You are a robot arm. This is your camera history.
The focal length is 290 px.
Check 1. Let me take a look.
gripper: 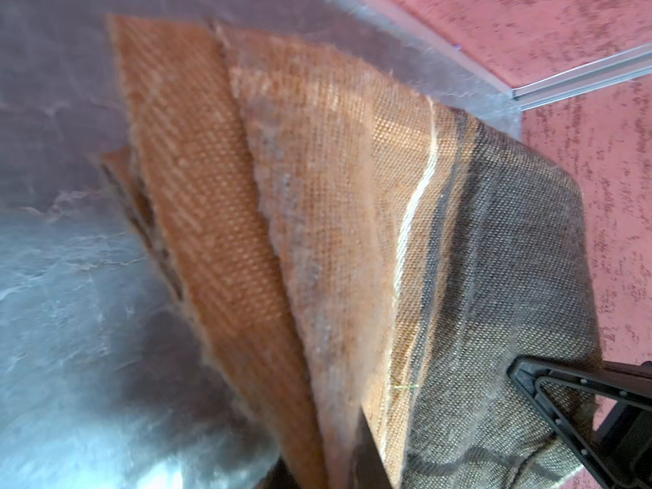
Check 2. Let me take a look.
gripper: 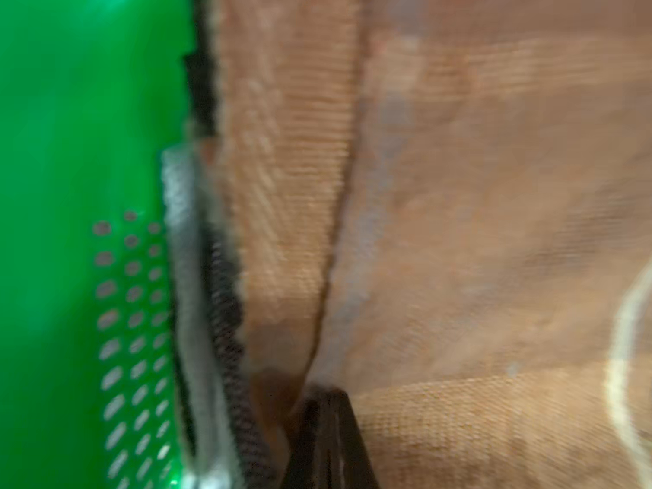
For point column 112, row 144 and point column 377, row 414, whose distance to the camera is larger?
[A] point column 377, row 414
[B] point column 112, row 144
A
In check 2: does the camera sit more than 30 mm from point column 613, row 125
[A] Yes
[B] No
A
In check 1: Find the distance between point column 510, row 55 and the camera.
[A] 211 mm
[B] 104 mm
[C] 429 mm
C
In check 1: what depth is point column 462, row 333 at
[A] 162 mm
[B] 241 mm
A
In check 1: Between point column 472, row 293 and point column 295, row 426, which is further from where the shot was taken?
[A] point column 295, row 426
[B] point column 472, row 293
B
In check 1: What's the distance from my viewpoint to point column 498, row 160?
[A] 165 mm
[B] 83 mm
A
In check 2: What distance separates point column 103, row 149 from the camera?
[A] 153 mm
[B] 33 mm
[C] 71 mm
C
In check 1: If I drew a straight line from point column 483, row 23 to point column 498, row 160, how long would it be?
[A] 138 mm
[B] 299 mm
B
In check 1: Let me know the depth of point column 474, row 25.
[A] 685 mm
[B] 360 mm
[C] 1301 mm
B
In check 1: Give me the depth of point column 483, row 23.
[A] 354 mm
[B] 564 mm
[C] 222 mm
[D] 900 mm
A
